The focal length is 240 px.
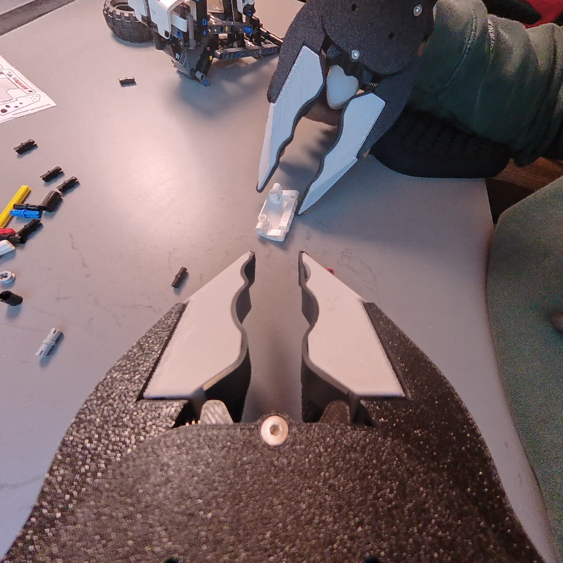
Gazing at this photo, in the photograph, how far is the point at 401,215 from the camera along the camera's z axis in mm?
240

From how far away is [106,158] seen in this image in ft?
0.698

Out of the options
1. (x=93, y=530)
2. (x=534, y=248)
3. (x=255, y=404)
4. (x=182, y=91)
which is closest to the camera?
(x=93, y=530)

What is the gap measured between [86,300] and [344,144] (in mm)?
218

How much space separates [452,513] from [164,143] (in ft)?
0.976

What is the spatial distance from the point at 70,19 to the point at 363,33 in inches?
15.28

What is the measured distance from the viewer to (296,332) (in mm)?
171

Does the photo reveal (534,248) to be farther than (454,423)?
Yes

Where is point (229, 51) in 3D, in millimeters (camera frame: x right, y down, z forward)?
(-63, -278, 286)

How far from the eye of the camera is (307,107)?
0.610 feet

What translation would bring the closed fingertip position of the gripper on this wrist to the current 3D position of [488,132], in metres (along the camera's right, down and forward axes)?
(0.241, -0.159, 0.123)

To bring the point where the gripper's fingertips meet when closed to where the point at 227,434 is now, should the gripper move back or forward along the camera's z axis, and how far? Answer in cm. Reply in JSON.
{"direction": "back", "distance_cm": 10.1}

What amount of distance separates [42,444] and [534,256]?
0.353 meters

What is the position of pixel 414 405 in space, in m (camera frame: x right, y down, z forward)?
(0.034, 0.032, 0.061)

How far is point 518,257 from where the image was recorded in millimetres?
203

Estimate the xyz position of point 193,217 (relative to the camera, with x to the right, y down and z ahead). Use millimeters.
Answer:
(-75, -54, 200)

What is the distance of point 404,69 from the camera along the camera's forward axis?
168 millimetres

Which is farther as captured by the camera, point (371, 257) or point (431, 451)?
point (371, 257)

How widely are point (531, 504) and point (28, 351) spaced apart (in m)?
0.319

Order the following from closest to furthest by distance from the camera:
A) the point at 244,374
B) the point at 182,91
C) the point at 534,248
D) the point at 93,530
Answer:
the point at 93,530
the point at 244,374
the point at 534,248
the point at 182,91

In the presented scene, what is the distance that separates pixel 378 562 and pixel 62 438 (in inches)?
6.21

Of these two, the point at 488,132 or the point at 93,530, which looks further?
the point at 488,132

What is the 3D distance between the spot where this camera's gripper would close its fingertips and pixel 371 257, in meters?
0.099

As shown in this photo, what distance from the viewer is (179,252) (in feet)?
0.603

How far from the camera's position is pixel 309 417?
0.148 meters

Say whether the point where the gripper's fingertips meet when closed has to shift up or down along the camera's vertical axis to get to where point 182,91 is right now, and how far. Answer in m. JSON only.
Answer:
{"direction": "up", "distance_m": 0.204}

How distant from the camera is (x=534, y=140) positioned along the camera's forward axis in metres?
0.271
